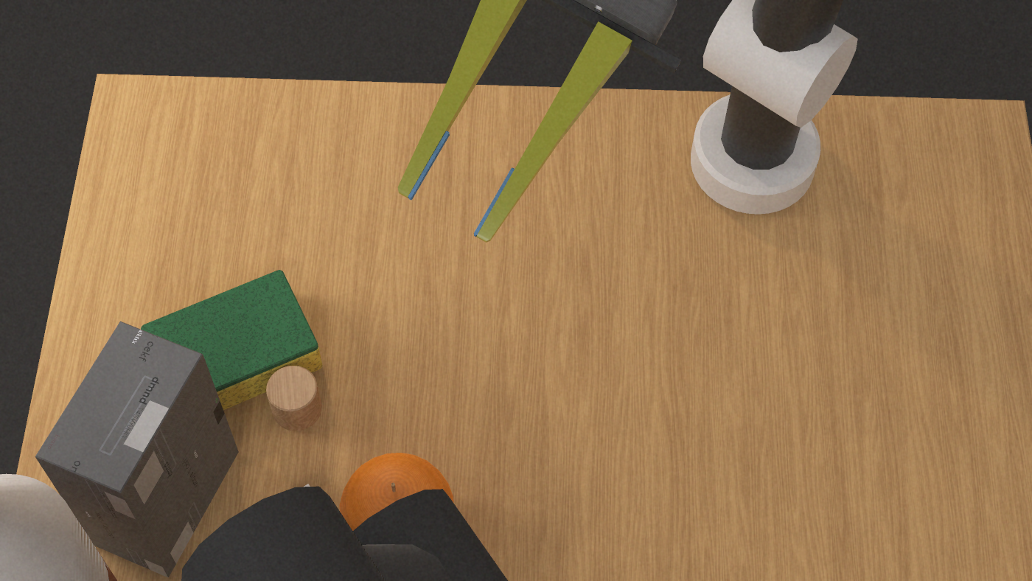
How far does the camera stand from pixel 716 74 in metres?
1.117

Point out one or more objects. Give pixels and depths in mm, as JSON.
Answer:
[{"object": "cylinder", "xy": [294, 398], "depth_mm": 1089}]

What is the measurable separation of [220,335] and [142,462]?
0.184 meters

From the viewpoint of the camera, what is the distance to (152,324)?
1115 mm

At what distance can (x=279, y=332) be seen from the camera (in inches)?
43.80

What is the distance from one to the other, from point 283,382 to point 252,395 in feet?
0.131

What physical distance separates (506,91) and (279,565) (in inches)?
24.15

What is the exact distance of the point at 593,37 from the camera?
77.6 cm

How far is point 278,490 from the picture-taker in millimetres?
1093

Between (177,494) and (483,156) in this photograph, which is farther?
(483,156)

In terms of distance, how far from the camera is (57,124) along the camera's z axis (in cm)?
205.8

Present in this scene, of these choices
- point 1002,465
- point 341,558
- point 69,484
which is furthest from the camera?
point 1002,465

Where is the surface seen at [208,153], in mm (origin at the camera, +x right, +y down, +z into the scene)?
(-244, -108, 1233)

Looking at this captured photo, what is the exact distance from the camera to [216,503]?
3.568 feet

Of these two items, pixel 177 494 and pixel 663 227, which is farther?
pixel 663 227

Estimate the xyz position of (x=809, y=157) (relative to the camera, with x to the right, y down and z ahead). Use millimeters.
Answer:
(226, -102, 1194)

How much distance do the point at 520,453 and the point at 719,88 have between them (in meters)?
1.097

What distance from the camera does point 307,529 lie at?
751 millimetres
